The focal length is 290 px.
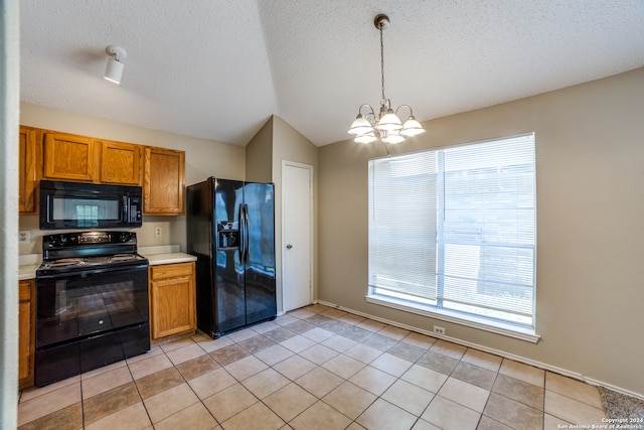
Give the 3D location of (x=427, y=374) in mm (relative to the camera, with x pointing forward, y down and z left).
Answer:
(2572, 1434, -948)

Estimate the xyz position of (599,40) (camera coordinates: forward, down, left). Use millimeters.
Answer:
(2104, -1284, -2045)

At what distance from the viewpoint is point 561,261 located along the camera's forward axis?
254cm

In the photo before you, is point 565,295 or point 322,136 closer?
point 565,295

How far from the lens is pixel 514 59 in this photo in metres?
2.38

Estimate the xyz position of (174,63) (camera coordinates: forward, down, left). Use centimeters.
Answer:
(268, -142, 138)

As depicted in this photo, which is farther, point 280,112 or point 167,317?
point 280,112

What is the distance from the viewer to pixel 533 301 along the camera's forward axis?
2688mm

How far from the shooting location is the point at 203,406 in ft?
7.03

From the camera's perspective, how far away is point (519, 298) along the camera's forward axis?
2770mm

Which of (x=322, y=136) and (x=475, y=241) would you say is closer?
(x=475, y=241)

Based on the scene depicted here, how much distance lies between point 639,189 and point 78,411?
457cm

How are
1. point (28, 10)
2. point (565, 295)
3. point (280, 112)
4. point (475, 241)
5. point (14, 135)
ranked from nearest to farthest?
1. point (14, 135)
2. point (28, 10)
3. point (565, 295)
4. point (475, 241)
5. point (280, 112)

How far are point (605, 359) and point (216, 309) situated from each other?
12.0 ft

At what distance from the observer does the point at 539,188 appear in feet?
8.67

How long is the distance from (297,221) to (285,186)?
539 millimetres

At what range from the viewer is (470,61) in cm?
249

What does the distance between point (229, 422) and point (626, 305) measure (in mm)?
3159

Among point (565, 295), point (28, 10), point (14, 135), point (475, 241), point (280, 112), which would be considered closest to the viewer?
point (14, 135)

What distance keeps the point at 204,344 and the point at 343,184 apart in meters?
2.68

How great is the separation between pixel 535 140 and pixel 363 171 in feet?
6.29

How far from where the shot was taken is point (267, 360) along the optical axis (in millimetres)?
2822

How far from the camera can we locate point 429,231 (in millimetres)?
3340
